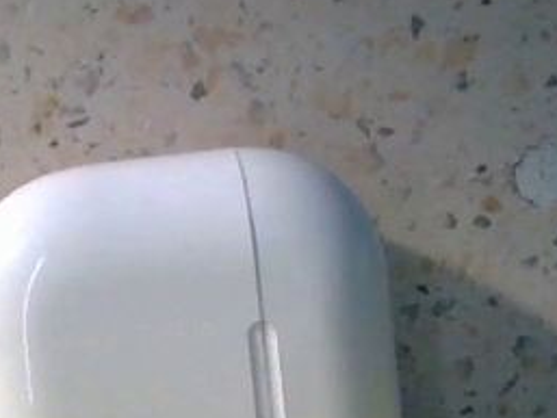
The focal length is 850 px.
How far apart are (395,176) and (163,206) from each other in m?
0.034

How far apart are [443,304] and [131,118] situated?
4.4 cm

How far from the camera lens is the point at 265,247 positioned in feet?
0.264

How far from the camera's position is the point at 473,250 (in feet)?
0.347

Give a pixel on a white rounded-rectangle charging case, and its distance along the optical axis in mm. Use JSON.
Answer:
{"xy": [187, 414], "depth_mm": 78}

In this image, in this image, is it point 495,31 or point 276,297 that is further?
point 495,31

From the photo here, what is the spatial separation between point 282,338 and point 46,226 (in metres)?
0.025

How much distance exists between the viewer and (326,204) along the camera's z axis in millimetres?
84

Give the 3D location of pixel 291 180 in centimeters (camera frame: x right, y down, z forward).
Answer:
(0.1, -0.3, 8.4)

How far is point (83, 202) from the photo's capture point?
0.081 meters

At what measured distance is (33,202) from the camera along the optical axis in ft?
0.265

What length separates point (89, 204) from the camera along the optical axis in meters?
0.081

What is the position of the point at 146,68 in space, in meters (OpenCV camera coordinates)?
(-0.016, -0.017, 0.099)

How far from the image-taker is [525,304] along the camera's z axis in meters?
0.107

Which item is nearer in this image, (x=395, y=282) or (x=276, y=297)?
(x=276, y=297)

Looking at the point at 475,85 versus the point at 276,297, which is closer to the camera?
the point at 276,297

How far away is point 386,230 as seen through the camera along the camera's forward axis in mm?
104
